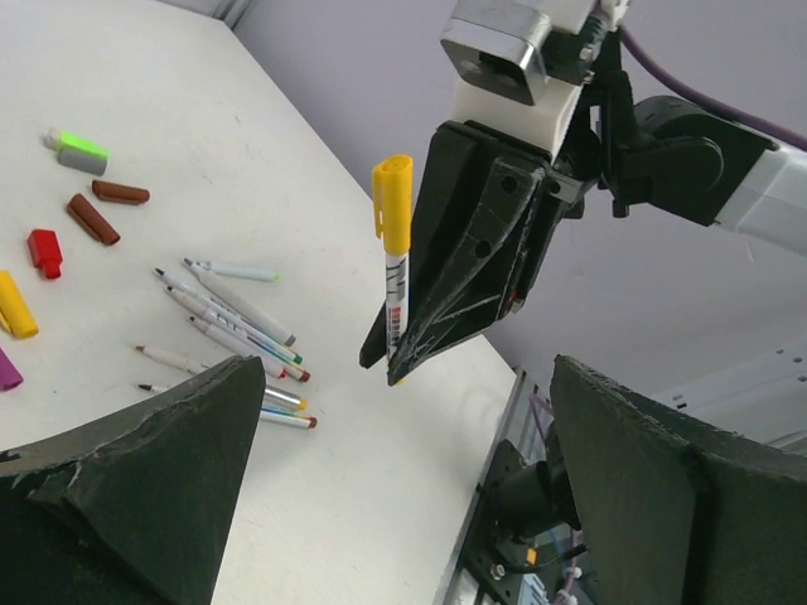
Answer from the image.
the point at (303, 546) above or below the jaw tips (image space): Below.
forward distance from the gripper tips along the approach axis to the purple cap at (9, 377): 51mm.
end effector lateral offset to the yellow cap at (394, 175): Left by 5mm.
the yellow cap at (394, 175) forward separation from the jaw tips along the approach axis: 67mm.
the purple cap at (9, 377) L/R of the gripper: Left.
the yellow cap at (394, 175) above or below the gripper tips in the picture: Above.
